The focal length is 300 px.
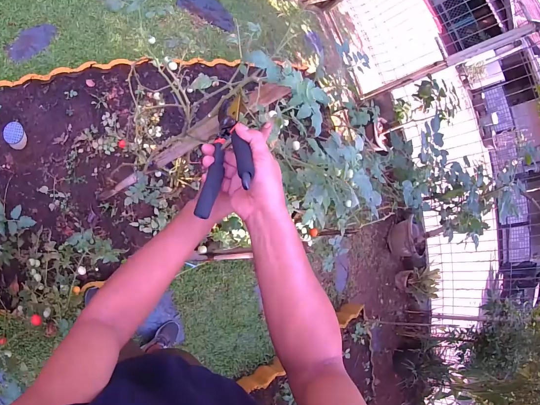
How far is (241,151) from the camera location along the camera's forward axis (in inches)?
14.87

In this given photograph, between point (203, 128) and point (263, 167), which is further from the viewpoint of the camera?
point (203, 128)

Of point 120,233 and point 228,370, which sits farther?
point 228,370

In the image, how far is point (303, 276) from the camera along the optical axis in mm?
381

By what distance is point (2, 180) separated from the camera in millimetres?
905

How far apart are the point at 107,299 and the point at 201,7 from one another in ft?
6.936

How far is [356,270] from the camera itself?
8.001ft

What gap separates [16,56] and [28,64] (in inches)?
3.97

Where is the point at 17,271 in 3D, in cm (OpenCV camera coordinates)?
(-103.2, 31.4, 90.7)

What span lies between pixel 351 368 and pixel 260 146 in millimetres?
2204

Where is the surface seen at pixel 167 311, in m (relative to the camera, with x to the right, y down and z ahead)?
(-0.498, 0.564, 1.395)

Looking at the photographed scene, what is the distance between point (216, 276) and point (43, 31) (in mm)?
1719

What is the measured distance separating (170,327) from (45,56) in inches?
62.28

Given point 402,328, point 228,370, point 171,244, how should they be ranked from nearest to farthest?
point 171,244, point 228,370, point 402,328

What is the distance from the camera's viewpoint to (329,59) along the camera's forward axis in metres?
2.826

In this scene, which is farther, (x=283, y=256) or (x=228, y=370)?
(x=228, y=370)

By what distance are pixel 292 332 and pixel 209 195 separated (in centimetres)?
21.9

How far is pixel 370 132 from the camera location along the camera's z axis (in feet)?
9.120

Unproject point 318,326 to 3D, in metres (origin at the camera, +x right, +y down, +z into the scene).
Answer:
(0.071, 0.164, 0.379)

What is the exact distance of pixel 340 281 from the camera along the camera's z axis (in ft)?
7.500

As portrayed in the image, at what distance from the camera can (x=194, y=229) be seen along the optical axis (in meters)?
0.445

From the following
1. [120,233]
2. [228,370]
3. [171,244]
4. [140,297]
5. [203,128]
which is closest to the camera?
[140,297]

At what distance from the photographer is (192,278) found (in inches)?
59.12
